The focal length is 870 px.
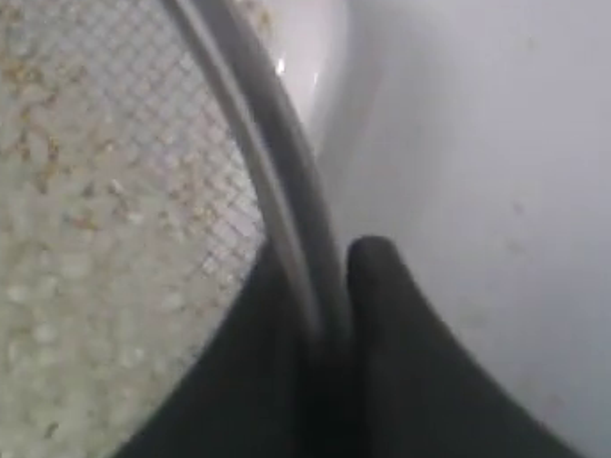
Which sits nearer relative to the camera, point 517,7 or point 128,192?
point 128,192

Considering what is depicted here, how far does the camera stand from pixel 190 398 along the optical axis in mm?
88

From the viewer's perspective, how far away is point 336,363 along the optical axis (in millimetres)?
96

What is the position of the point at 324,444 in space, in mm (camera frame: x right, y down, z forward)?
(2, 23, 97)

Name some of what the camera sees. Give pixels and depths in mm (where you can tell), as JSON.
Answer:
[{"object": "round steel sieve", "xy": [217, 71]}, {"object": "mesh", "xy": [144, 63]}, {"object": "tray", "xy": [306, 18], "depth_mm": 191}]

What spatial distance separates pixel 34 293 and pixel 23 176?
0.056ft

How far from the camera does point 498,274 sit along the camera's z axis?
0.633 ft

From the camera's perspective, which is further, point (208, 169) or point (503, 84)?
point (503, 84)

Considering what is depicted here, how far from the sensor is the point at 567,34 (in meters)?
0.190

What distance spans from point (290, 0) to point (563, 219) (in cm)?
7.7

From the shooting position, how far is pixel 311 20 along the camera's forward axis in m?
0.191

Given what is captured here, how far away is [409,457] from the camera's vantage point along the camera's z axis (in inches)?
3.12

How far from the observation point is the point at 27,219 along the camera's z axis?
13.0 cm

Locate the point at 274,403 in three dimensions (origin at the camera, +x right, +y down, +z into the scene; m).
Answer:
(-0.003, 0.017, 0.090)

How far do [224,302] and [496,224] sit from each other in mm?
84

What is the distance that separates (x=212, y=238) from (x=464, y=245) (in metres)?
0.081

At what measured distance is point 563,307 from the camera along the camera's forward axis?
0.631 ft
